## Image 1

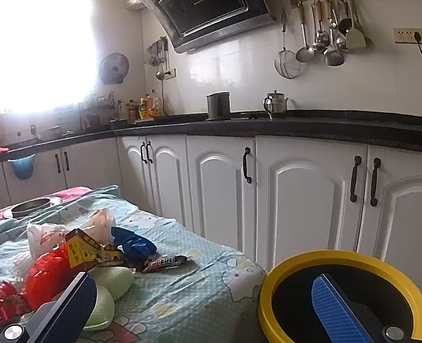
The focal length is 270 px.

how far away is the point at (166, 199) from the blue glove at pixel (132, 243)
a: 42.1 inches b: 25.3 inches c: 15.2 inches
a: 42.1 inches

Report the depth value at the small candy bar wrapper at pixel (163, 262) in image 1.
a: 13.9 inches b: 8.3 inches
a: 13.9 inches

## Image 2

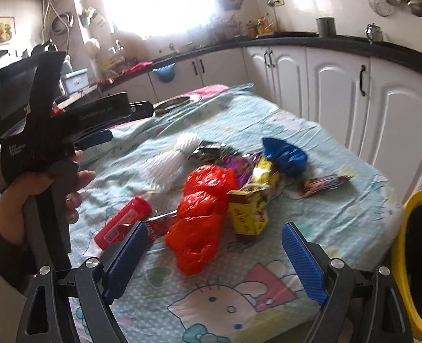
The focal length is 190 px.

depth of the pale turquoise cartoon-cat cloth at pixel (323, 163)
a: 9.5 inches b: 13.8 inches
a: 9.5 inches

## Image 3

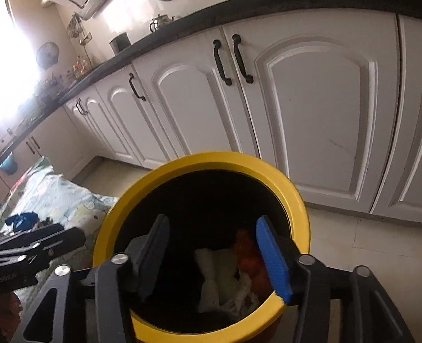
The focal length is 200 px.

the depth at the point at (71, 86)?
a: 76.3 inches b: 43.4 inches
b: 43.4 inches

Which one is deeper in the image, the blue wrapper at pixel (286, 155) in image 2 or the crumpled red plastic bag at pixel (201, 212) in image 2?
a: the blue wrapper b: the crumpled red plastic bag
a: the blue wrapper

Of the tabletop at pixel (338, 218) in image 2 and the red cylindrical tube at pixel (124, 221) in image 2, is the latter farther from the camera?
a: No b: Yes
b: Yes

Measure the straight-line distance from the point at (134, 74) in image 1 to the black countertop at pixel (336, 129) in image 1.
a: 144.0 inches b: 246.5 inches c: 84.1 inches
c: 84.1 inches

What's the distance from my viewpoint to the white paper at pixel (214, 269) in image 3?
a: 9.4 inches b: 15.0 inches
b: 15.0 inches

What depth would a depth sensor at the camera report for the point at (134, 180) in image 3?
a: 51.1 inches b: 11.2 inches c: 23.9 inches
a: 51.1 inches

